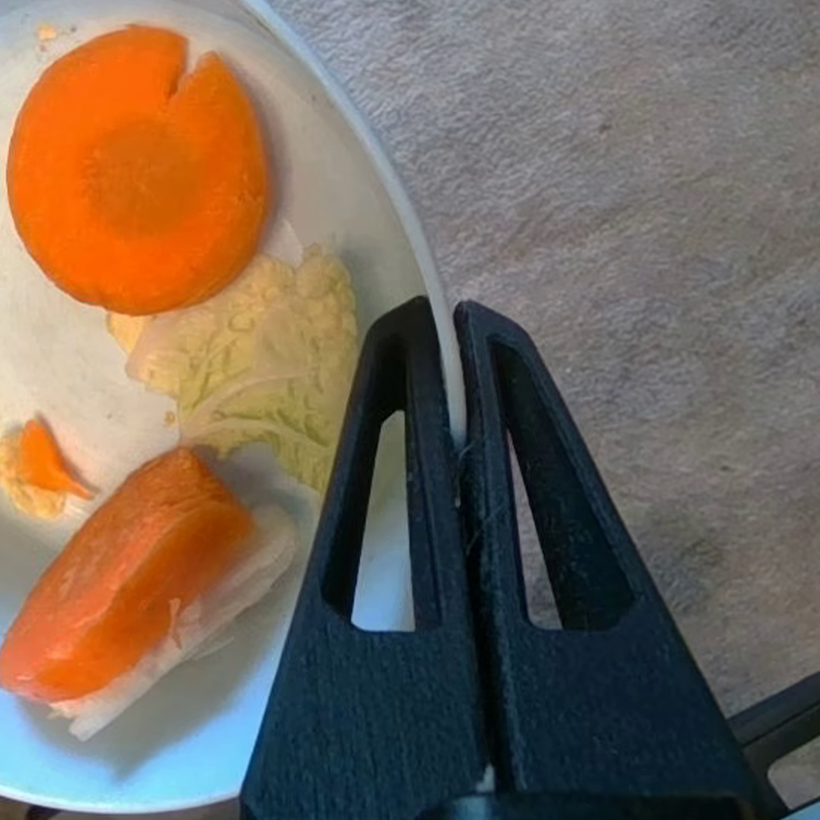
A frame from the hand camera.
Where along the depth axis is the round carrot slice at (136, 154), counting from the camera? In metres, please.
0.145 m
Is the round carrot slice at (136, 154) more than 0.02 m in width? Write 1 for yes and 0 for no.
1
